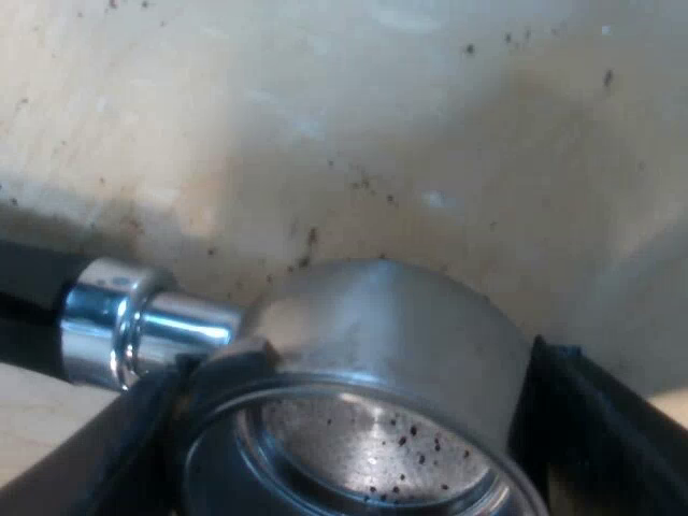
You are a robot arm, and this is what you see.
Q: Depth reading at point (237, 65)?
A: about 10.8 centimetres
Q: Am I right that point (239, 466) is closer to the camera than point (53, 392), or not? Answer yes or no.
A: yes
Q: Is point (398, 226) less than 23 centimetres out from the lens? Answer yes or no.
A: yes
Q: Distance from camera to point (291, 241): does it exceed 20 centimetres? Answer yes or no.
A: no
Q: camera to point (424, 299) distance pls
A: about 10.5 centimetres
